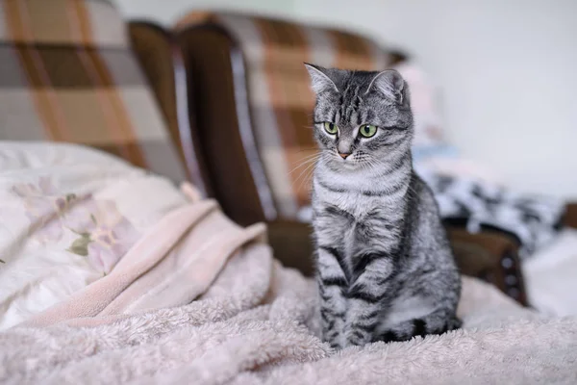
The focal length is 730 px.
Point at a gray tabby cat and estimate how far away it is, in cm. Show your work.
Location: (375, 217)
Edges: (352, 72), (396, 340)
Size in the image = sqrt((396 - 352)**2 + (340 - 72)**2) = 272 px
Physical size ~ 35.0 cm
Depth = focal length * physical size / size in the image = 730 * 35.0 / 272 = 93.9 cm
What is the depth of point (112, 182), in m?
1.025
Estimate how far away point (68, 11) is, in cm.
124.9
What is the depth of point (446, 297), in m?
0.962
